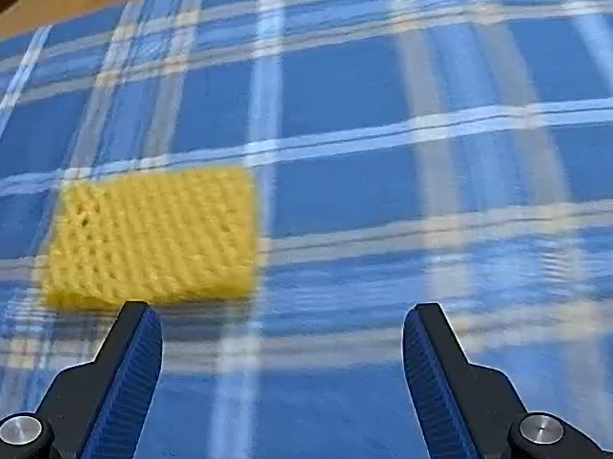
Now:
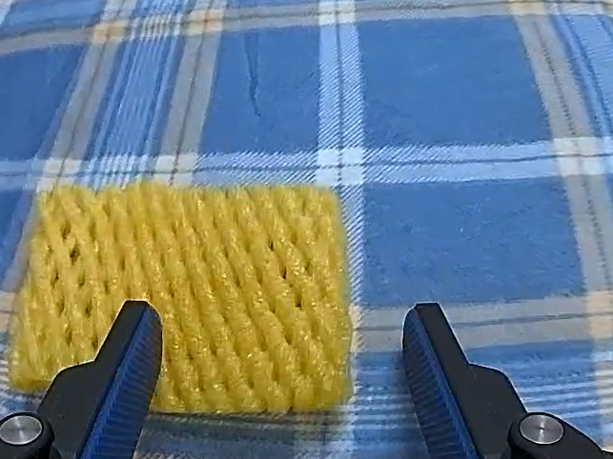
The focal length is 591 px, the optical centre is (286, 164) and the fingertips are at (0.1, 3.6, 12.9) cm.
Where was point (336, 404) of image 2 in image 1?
[245, 291]
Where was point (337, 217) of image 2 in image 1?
[255, 184]
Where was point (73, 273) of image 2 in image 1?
[84, 233]
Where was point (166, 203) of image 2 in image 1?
[145, 187]
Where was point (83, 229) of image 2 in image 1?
[91, 208]
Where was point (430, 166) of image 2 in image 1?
[322, 145]
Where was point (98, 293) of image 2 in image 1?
[100, 242]
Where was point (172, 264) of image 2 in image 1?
[148, 221]
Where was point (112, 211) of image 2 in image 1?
[110, 195]
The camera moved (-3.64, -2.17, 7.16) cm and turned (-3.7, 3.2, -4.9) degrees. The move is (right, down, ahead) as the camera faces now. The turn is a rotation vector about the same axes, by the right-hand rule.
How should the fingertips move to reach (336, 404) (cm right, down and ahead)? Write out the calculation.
Same point in image 1: (245, 291)
Lens distortion: large, but it has little effect on this depth
With the camera's turn undone = (245, 291) rotated by (3.7, -3.2, 4.9) degrees = (203, 247)
Parallax in y = 247 - 404 = -157 px
Pixels from centre = 247 - 164 = 83 px
Depth = (focal length * move down - pixels from centre * move ahead) / parallax = (591 * (-2.17) - 83 * 7.16) / (-157) = (-1282.47 - 594.28) / (-157) = -1876.75 / (-157) = 12.0 cm
Right of the camera ≈ 1.1 cm
Down from the camera ≈ 5.1 cm
Offset = (right, down, depth) - fingertips = (1.1, 5.1, 12.0) - (0.1, 3.6, 12.9) = (1.0, 1.5, -0.9) cm
Would closing now pinch that exact spot? maybe
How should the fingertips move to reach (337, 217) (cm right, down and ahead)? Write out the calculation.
Same point in image 1: (255, 184)
Lens distortion: small
With the camera's turn undone = (255, 184) rotated by (3.7, -3.2, 4.9) degrees = (222, 142)
Parallax in x = 222 - 337 = -115 px
Pixels from centre = 222 - 286 = -64 px
Depth = (focal length * move right - pixels from centre * move ahead) / parallax = (591 * (-3.64) - (-64) * 7.16) / (-115) = (-2151.24 - (-458.24)) / (-115) = -1693 / (-115) = 14.7 cm
Right of the camera = (x - centre x) * depth / focal length = (337 - 286) * 14.7 / 591 = 1.3 cm
Down from the camera = (y - centre y) * depth / focal length = (217 - 164) * 14.7 / 591 = 1.3 cm
Offset = (right, down, depth) - fingertips = (1.3, 1.3, 14.7) - (0.1, 3.6, 12.9) = (1.2, -2.3, 1.8) cm
Would closing now pinch that exact spot? no
